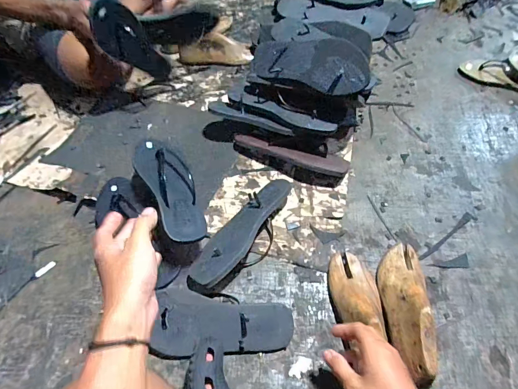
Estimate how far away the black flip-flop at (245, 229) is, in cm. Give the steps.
Endpoints: (291, 183), (189, 287)
Physical span ~ 27.6 cm
Span in pixels = sqrt((291 - 189)**2 + (287 - 183)**2) = 146 px
Focal length ~ 340 px
Distance = focal length * physical span / span in pixels = 340 * 27.6 / 146 = 64.3 cm
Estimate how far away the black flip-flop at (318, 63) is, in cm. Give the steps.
Endpoints: (251, 66), (369, 66)
Physical span ~ 23.8 cm
Span in pixels = 369 - 251 = 118 px
Distance = focal length * physical span / span in pixels = 340 * 23.8 / 118 = 68.6 cm
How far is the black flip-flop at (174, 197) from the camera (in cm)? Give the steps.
Endpoints: (146, 139), (197, 241)
Physical span ~ 21.6 cm
Span in pixels = sqrt((197 - 146)**2 + (241 - 139)**2) = 114 px
Distance = focal length * physical span / span in pixels = 340 * 21.6 / 114 = 64.4 cm
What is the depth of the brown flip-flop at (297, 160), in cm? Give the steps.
Endpoints: (233, 146), (347, 172)
Physical span ~ 26.2 cm
Span in pixels = sqrt((347 - 233)**2 + (172 - 146)**2) = 117 px
Distance = focal length * physical span / span in pixels = 340 * 26.2 / 117 = 76.1 cm
